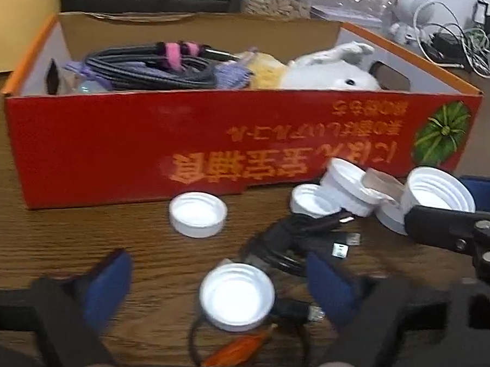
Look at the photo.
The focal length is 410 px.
- Quick one: is the small cap at <236, 296> under 0.02 m wide? (Y/N)
- N
- Estimate the camera's range to the small cap at <236, 296>.
- approx. 0.162 m
